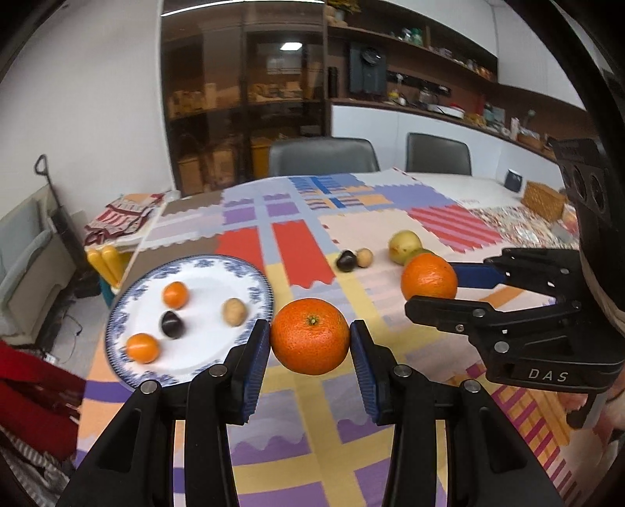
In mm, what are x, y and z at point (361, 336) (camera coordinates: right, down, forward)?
(24, 34, 109)

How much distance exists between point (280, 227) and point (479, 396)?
39.3 cm

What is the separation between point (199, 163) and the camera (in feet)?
3.752

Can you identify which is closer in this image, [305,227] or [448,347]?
[448,347]

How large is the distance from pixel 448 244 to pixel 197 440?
43.4cm

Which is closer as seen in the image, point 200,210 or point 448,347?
point 448,347

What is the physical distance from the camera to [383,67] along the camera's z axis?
1.145m

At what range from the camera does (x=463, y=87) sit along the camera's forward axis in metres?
1.361

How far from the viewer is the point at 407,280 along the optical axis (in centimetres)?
14.7

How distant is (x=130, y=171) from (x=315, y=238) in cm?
154.7

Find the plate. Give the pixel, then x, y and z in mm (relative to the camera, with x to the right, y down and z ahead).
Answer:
(203, 269), at (-149, 5, 312)

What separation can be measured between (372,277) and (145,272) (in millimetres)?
344

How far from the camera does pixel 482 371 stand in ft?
0.605

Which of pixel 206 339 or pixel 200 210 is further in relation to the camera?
pixel 200 210

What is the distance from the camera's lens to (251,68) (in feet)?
3.139

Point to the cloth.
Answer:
[313, 421]

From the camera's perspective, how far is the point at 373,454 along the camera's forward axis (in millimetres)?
139

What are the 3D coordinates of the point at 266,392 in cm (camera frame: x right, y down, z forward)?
(-3.7, 11.1, 18.7)

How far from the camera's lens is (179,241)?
1.288 ft
